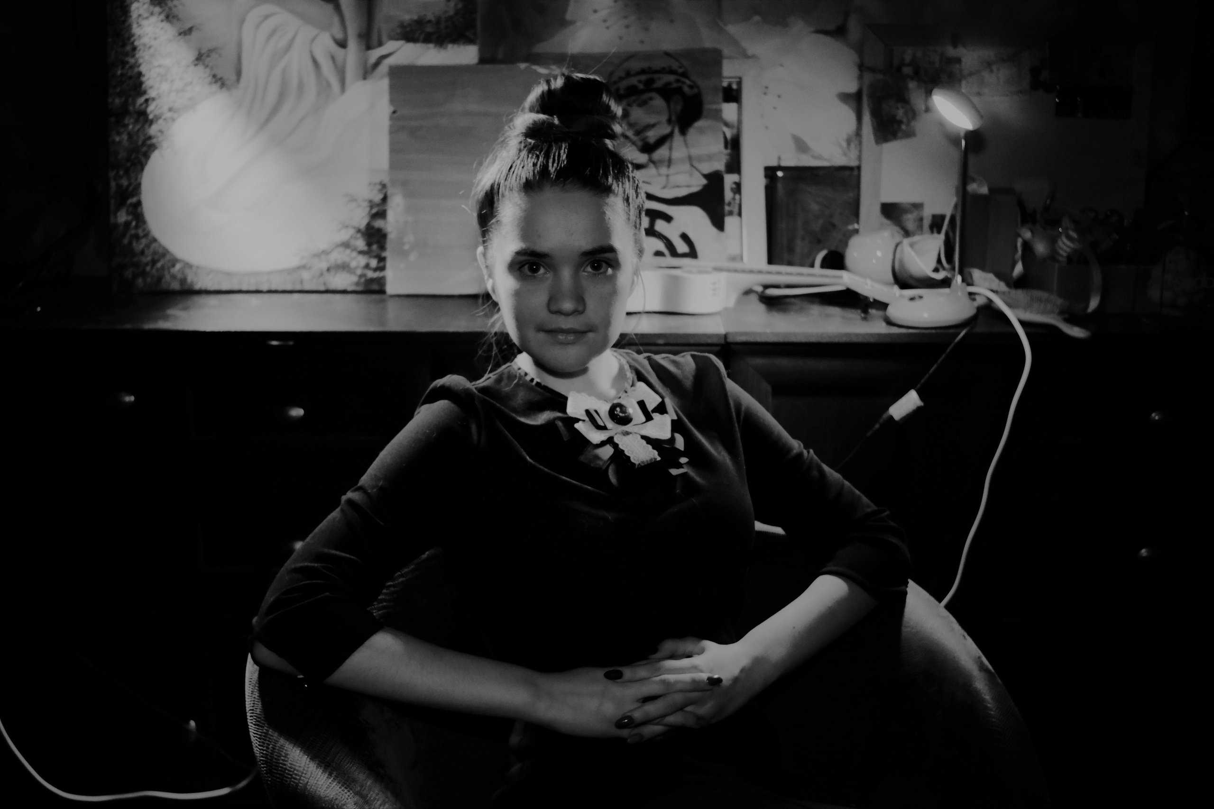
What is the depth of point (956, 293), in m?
1.90
